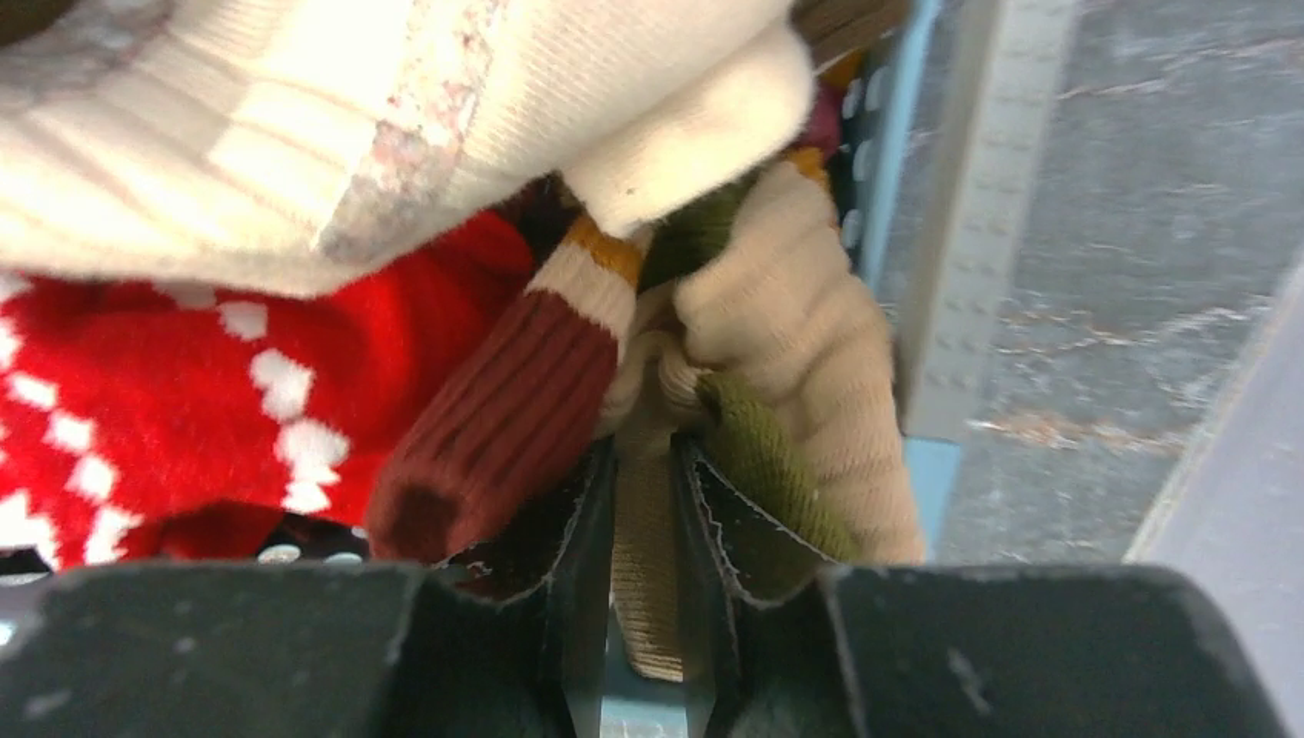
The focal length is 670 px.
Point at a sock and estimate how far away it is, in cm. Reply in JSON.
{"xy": [495, 445], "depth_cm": 9.5}
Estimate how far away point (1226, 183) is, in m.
0.181
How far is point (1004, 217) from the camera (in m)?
0.104
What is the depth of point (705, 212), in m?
0.112
